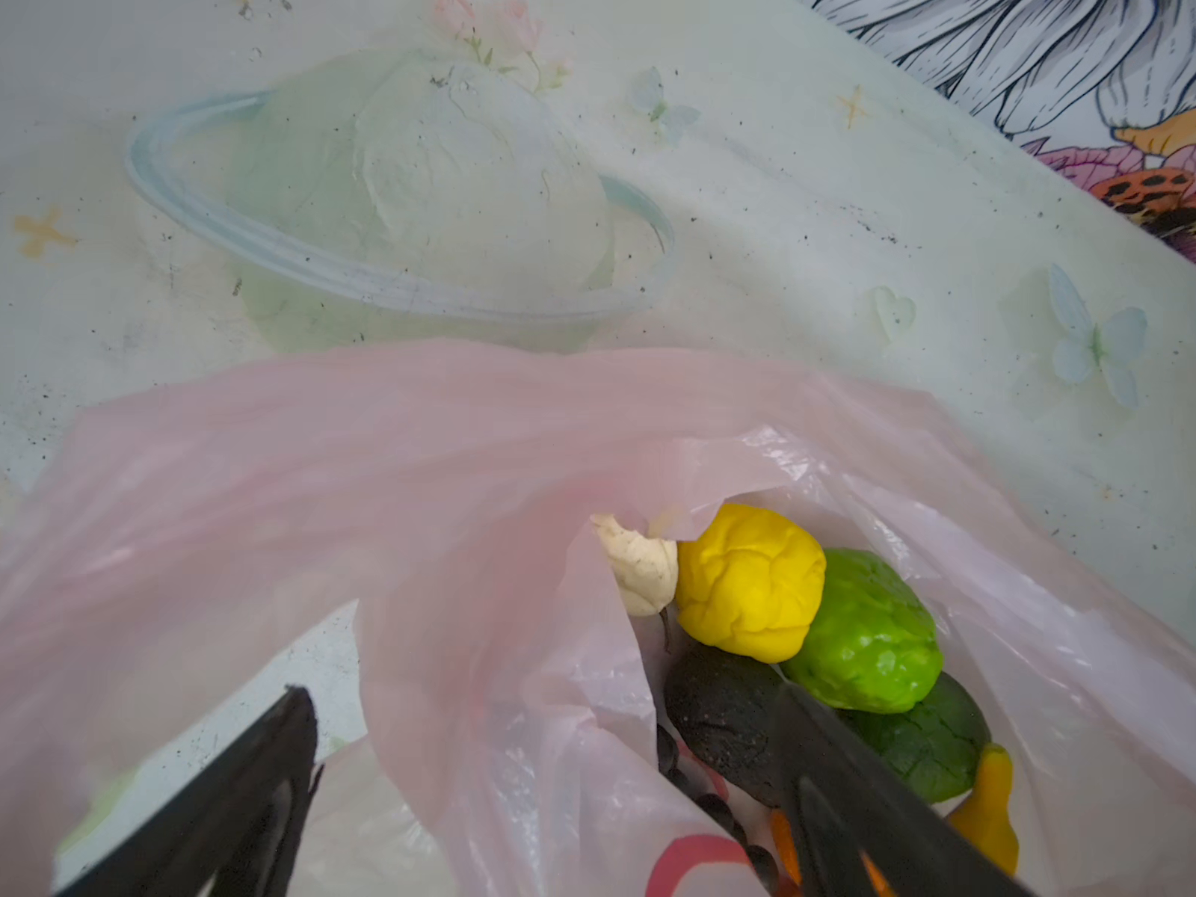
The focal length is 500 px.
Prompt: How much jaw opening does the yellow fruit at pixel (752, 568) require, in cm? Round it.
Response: 6 cm

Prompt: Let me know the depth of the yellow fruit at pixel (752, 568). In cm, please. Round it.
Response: 21 cm

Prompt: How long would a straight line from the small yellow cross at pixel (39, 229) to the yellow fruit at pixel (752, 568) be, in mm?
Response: 339 mm

